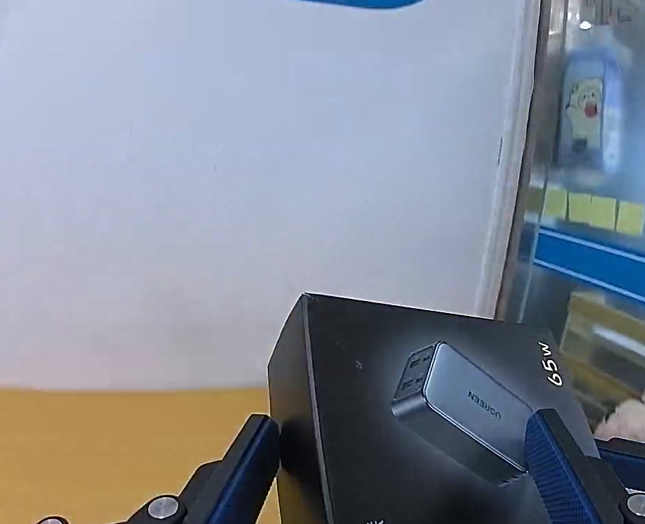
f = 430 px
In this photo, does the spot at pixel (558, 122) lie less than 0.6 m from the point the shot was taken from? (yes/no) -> no
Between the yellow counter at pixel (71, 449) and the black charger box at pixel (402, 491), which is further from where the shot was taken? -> the yellow counter
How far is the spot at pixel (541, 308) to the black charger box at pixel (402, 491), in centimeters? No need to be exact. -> 114 cm
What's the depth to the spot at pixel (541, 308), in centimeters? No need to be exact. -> 107 cm
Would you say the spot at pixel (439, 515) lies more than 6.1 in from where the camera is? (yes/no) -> no
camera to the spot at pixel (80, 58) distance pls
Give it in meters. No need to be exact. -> 0.71 m
